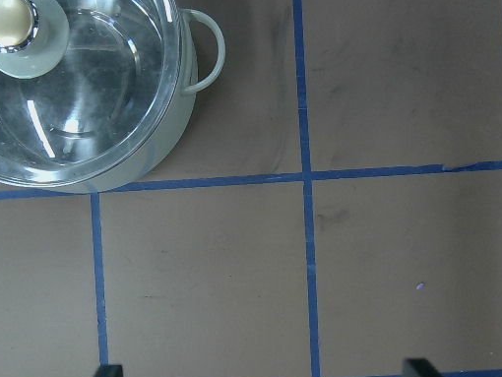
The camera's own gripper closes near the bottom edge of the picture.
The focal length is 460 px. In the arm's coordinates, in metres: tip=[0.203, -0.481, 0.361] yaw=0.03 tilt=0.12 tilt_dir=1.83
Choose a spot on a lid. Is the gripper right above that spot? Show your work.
Lid: at (95, 94)
Spot straight below the gripper: (246, 261)
Error right in the image ≈ -0.148 m
Error up in the image ≈ 0.176 m
Image right, in the arm's axes = (cos(yaw), sin(yaw)) = (cos(0.03), sin(0.03)) = (1.000, 0.030)
Image up, in the arm's axes = (-sin(yaw), cos(yaw)) = (-0.030, 1.000)
Move = error right × image right + error up × image up = -0.148 × (1.000, 0.030) + 0.176 × (-0.030, 1.000) = (-0.153, 0.172) m
New position = tip + move = (0.203, -0.481) + (-0.153, 0.172) = (0.050, -0.309) m
Distance to move = √((-0.153)² + 0.172²) = 0.230 m
Lined up (within 0.02 m)? 0.230 ≥ 0.02, so no
